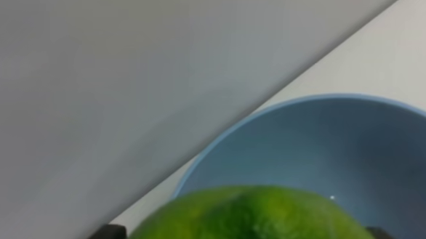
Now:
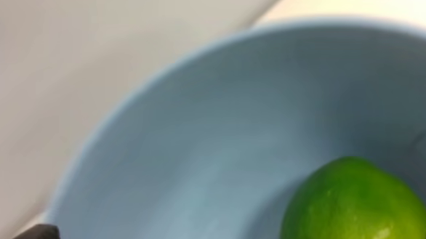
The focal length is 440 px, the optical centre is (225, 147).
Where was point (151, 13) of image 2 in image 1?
[217, 80]
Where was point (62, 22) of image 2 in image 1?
[161, 88]
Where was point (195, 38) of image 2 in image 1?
[243, 95]
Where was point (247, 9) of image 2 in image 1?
[283, 74]
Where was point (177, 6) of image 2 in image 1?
[234, 75]
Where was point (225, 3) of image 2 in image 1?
[267, 71]
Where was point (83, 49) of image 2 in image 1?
[171, 104]
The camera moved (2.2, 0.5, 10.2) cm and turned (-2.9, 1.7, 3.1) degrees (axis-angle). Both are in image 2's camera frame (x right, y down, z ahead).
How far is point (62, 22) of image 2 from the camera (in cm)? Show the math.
Same point in image 1: (161, 88)
Lens distortion: small
Without the rotation = (161, 88) rotated by (2.9, -1.7, -3.1) degrees = (143, 69)
Shift in x = 143 − 62 = 81 px
Pixels from centre = 143 − 225 = -82 px
Depth = (focal length × move right − pixels from centre × move ahead) / shift = (440 × 2.2 − (-82) × 10.2) / 81 = (968 − (-836.4)) / 81 = 1804.4 / 81 = 22.3 cm
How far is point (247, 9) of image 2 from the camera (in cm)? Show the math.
Same point in image 1: (283, 74)
Lens distortion: small
Without the rotation = (283, 74) rotated by (2.9, -1.7, -3.1) degrees = (266, 48)
Shift in y = 48 − 9 = 39 px
Pixels from centre = 48 − 147 = -99 px
Depth = (focal length × move down − pixels from centre × move ahead) / shift = (440 × 0.5 − (-99) × 10.2) / 39 = (220 − (-1009.8)) / 39 = 1229.8 / 39 = 31.5 cm
